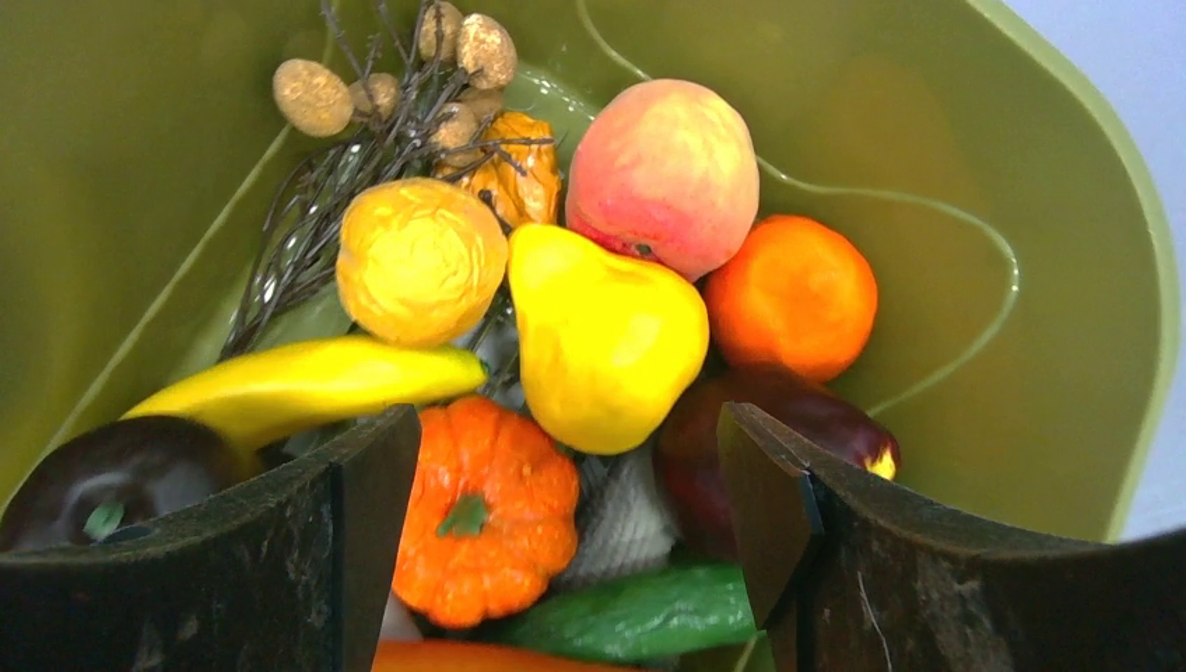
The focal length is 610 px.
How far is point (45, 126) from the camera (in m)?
0.126
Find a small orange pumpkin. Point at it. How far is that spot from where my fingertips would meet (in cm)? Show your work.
Where the fingertips would meet: pixel (569, 415), depth ≈ 14.9 cm
Small orange pumpkin: pixel (487, 542), depth ≈ 20.2 cm
Forward = object depth - fingertip depth = 20.2 - 14.9 = 5.3 cm
Right of the fingertips ≈ -3.0 cm
Down from the fingertips ≈ 4.9 cm
Distance = sqrt(forward^2 + right^2 + down^2) = sqrt(5.3^2 + (-3.0)^2 + 4.9^2) = 7.8 cm
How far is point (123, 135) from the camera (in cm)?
14.6
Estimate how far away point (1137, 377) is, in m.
0.169
